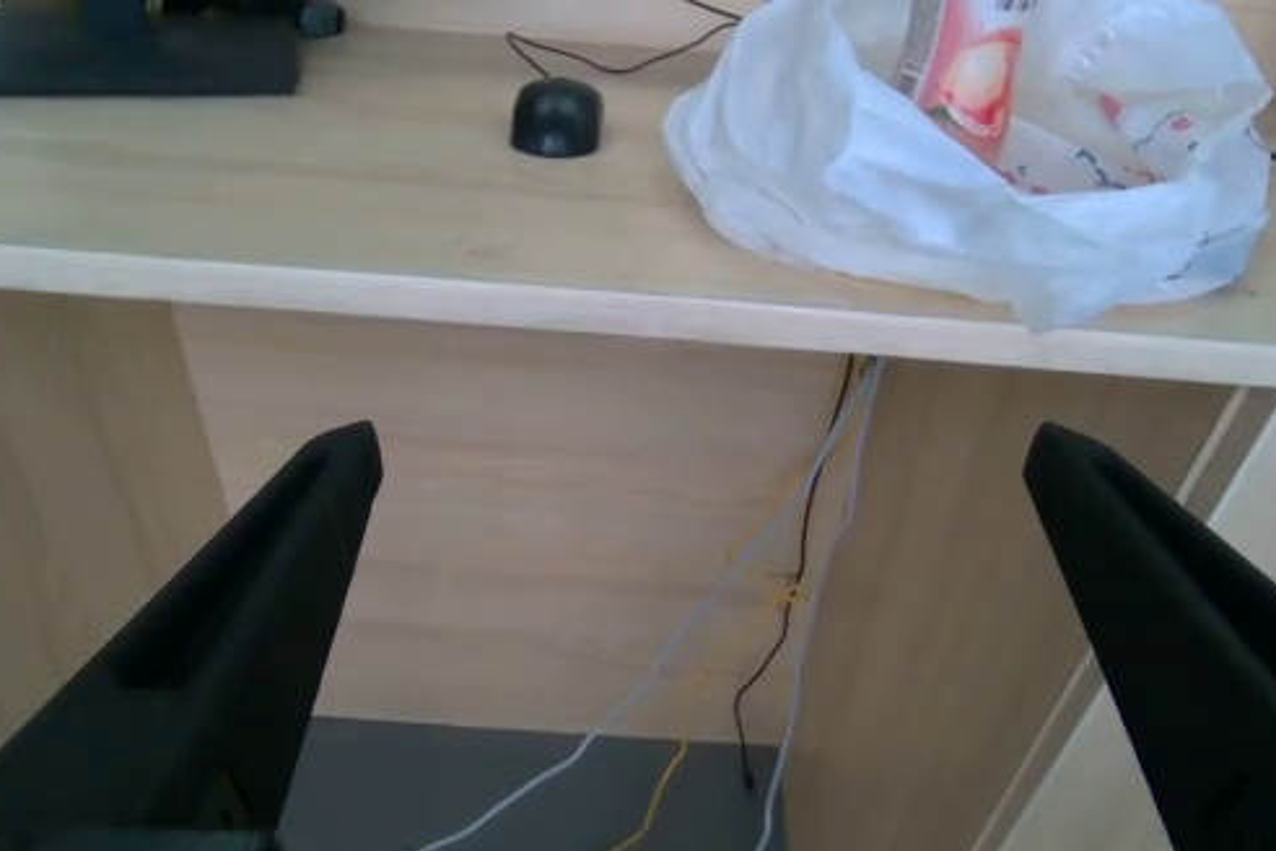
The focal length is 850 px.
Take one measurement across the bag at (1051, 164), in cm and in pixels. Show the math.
True size: about 29.1 cm
Edge pixels: (675, 164), (1269, 164)
Size in pixels = 1269 - 675 = 594 px
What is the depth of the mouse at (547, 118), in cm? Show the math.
True size: about 4.9 cm
Edge pixels: (514, 118), (602, 118)
Size in pixels = 602 - 514 = 88 px
Distance from the camera = focal length * true size / size in pixels = 850 * 4.9 / 88 = 47.3 cm
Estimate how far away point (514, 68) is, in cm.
61.4
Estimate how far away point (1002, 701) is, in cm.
55.4
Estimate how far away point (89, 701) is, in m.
0.077
